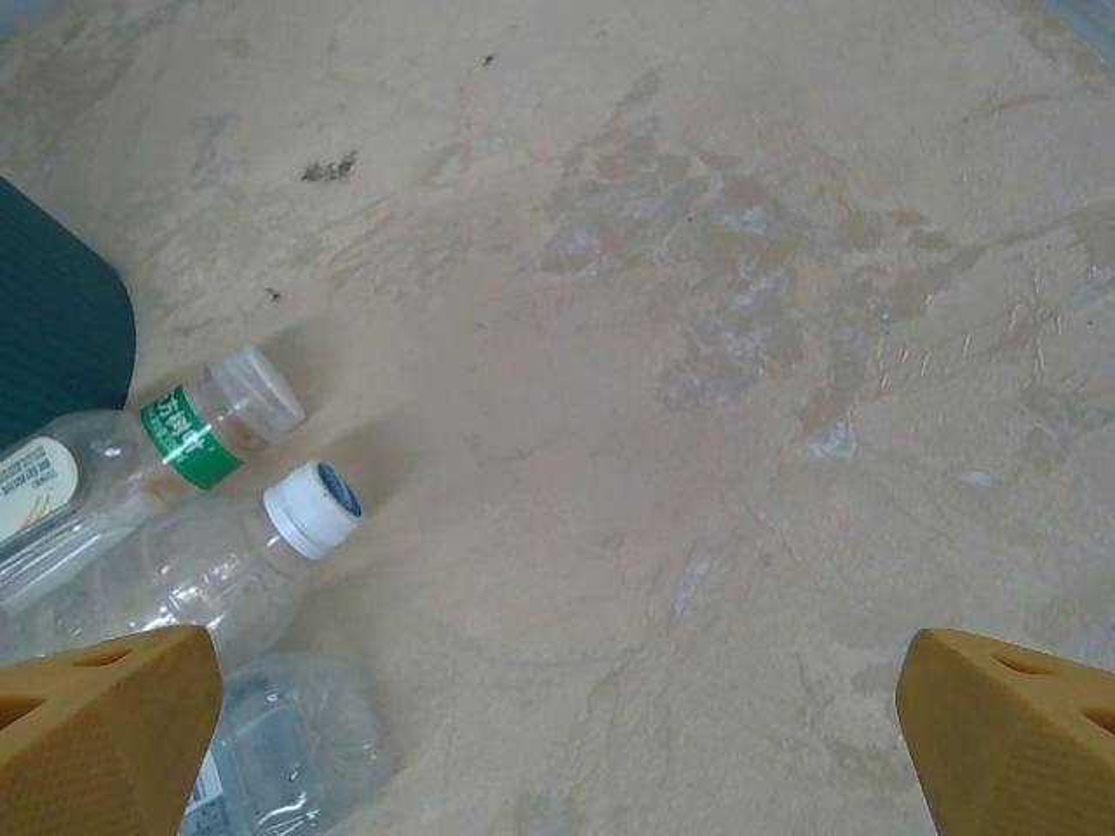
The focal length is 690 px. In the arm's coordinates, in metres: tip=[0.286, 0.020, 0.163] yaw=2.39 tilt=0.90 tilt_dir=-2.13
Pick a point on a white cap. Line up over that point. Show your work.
White cap: pixel (310, 511)
Where the gripper would land: (663, 690)
Gap right in the image ≈ -0.111 m
Gap up in the image ≈ 0.055 m
Image right, in the arm's axes = (cos(yaw), sin(yaw)) = (cos(2.39), sin(2.39)) = (-0.731, 0.683)
Image up, in the arm's axes = (-sin(yaw), cos(yaw)) = (-0.683, -0.731)
Move = gap right · image right + gap up · image up = -0.111 · (-0.731, 0.683) + 0.055 · (-0.683, -0.731) = (0.044, -0.116) m
Goal = tip + move = (0.286, 0.020) + (0.044, -0.116) = (0.330, -0.096) m
Distance to move = √(0.044² + (-0.116)²) = 0.124 m
Lined up to begin with (within 0.02 m)? 0.124 ≥ 0.02, so no
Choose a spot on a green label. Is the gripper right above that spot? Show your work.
Green label: pixel (183, 438)
Where the gripper would land: (663, 690)
Gap right in the image ≈ -0.172 m
Gap up in the image ≈ 0.088 m
Image right, in the arm's axes = (cos(yaw), sin(yaw)) = (cos(2.39), sin(2.39)) = (-0.731, 0.683)
Image up, in the arm's axes = (-sin(yaw), cos(yaw)) = (-0.683, -0.731)
Move = gap right · image right + gap up · image up = -0.172 · (-0.731, 0.683) + 0.088 · (-0.683, -0.731) = (0.066, -0.182) m
Goal = tip + move = (0.286, 0.020) + (0.066, -0.182) = (0.352, -0.162) m
Distance to move = √(0.066² + (-0.182)²) = 0.194 m
Lined up (within 0.02 m)? 0.194 ≥ 0.02, so no
